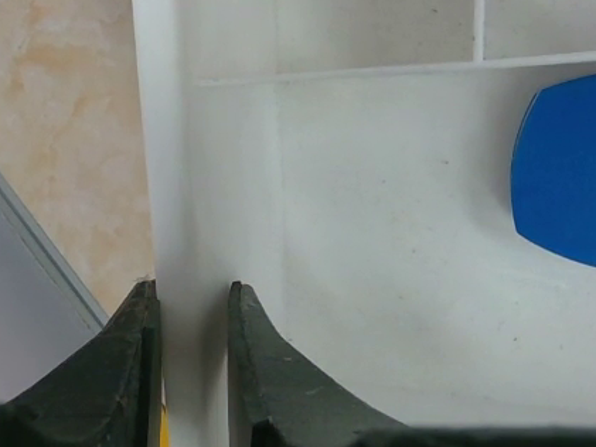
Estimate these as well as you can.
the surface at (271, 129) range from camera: 17 cm
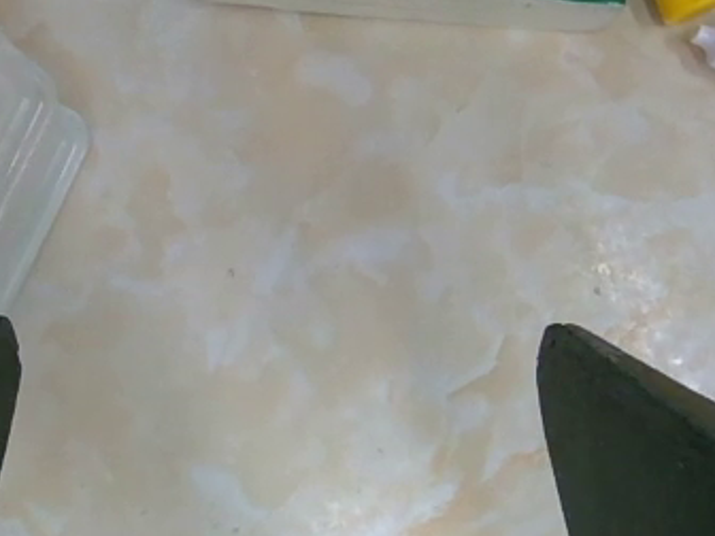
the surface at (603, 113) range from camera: 31 cm
